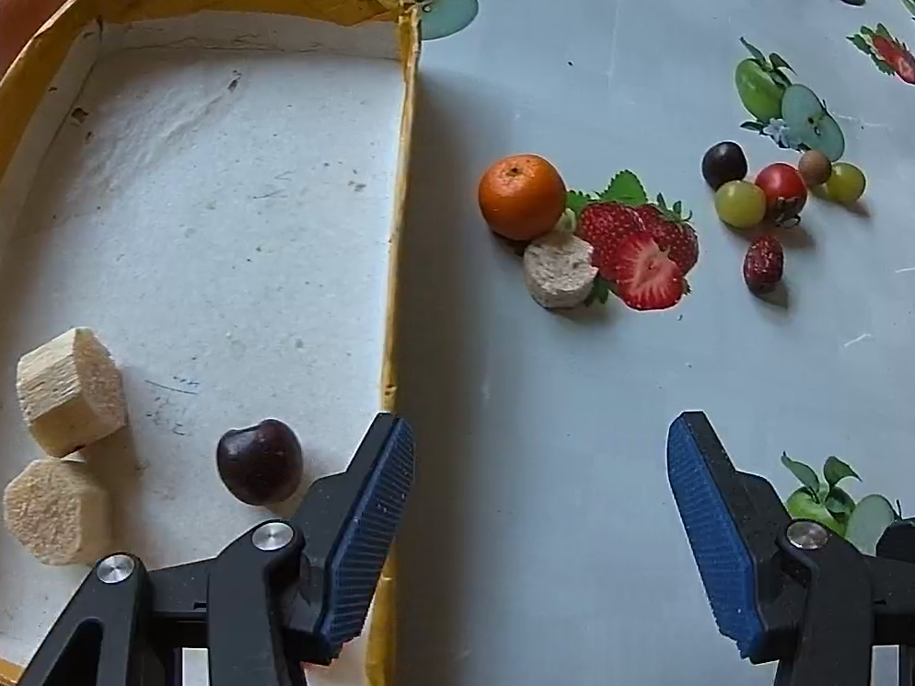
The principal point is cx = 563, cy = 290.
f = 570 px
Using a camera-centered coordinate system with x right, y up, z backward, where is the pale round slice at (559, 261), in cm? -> (0.8, 0.7, -22.3)
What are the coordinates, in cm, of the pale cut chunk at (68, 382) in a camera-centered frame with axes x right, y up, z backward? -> (-14.7, -3.2, -12.9)
